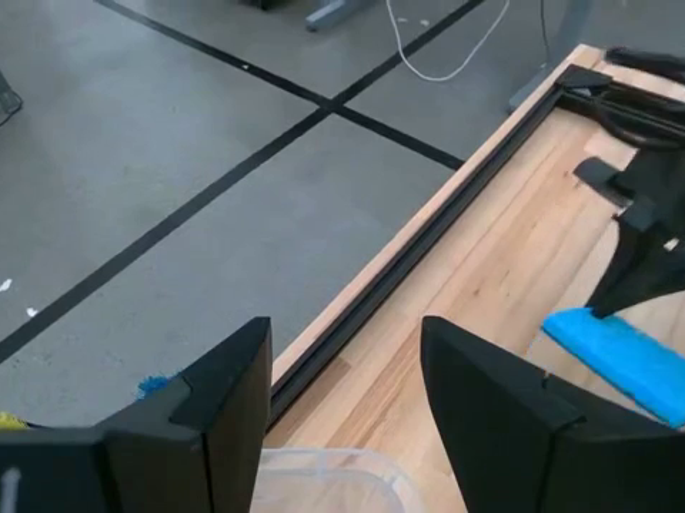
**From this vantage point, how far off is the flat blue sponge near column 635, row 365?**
About 35.8 cm.

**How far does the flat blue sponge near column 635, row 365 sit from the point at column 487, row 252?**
About 18.2 cm.

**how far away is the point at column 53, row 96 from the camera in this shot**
About 215.9 cm.

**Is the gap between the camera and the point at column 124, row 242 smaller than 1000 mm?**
No.

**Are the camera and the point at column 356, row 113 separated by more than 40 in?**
Yes.

